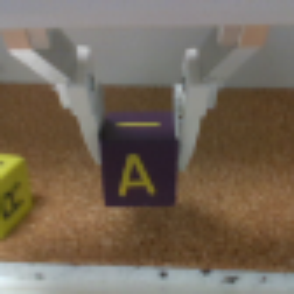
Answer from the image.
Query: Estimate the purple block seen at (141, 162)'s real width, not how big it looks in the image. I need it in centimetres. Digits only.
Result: 3.7
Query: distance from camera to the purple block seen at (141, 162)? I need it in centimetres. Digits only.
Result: 18.5
